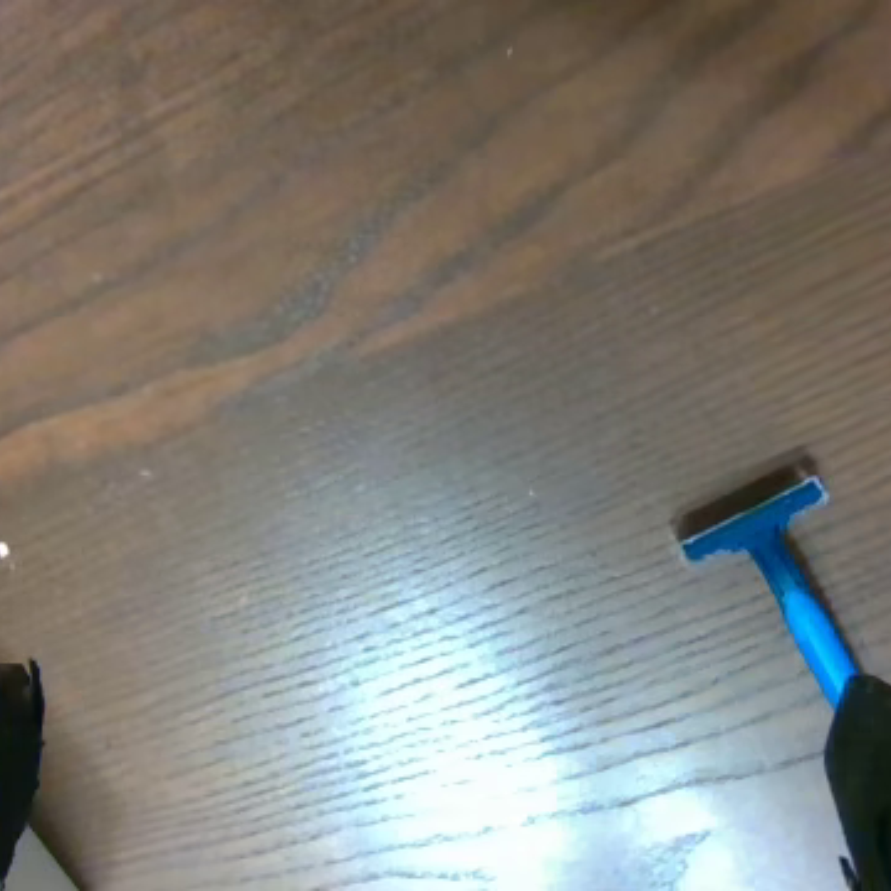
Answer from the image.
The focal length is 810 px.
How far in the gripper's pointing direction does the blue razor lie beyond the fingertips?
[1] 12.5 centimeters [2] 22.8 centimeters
1
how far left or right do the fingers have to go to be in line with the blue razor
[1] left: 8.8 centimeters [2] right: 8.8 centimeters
2
